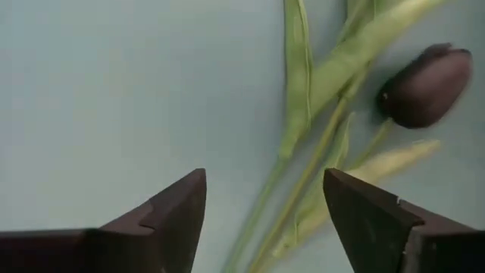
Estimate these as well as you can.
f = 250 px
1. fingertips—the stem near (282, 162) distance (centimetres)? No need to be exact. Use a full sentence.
Measured at the fingertips, my distance to the stem near (282, 162) is 5 cm.
